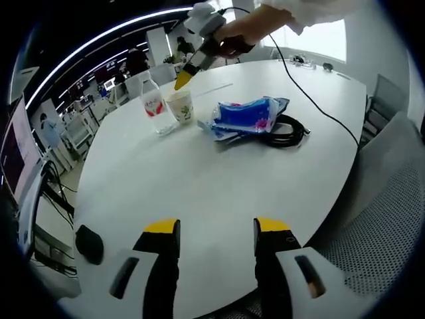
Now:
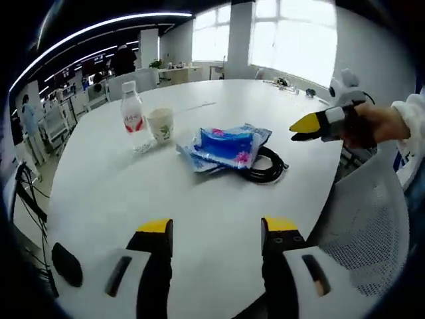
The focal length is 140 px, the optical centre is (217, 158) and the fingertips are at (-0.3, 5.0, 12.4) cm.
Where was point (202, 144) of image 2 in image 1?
[221, 117]
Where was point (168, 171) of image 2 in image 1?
[190, 146]
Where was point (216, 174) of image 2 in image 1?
[236, 142]
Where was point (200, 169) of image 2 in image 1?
[221, 138]
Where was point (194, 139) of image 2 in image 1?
[214, 113]
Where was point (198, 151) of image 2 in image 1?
[218, 123]
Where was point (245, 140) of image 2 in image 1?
[262, 107]
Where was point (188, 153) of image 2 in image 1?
[209, 126]
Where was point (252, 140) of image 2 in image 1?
[269, 106]
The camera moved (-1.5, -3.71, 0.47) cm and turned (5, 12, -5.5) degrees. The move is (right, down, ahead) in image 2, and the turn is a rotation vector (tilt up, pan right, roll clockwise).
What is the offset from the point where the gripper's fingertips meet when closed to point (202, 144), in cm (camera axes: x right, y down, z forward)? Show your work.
Match in image 1: (221, 117)
Lens distortion: too large to triangulate
Depth by eye ≈ 30.8 cm
Right of the camera = (x - centre x) × depth / focal length = (202 - 217) × 30.8 / 140 = -3.3 cm
Down from the camera = (y - centre y) × depth / focal length = (144 - 158) × 30.8 / 140 = -3.1 cm
From the fingertips = (right, down, depth) - fingertips = (-3.3, -3.1, 30.8) - (-0.3, 5.0, 12.4) = (-3.0, -8.1, 18.4) cm
If I closed now, would that point be between the fingertips? no
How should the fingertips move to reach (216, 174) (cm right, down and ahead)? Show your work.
Match in image 1: (236, 142)
Lens distortion: small
Without the rotation = (236, 142) rotated by (-5, -12, 5.5) degrees = (207, 155)
Shift in y = 155 - 174 = -19 px
Pixels from centre = 155 - 158 = -3 px
Depth = (focal length × move down - pixels from centre × move ahead) / shift = (140 × (-3.71) - (-3) × 0.47) / (-19) = (-519.4 - (-1.41)) / (-19) = -517.99 / (-19) = 27.3 cm
Right of the camera = (x - centre x) × depth / focal length = (216 - 217) × 27.3 / 140 = -0.2 cm
Down from the camera = (y - centre y) × depth / focal length = (174 - 158) × 27.3 / 140 = 3.1 cm
From the fingertips = (right, down, depth) - fingertips = (-0.2, 3.1, 27.3) - (-0.3, 5.0, 12.4) = (0.1, -1.9, 14.9) cm
If I closed now, would that point be between the fingertips? no
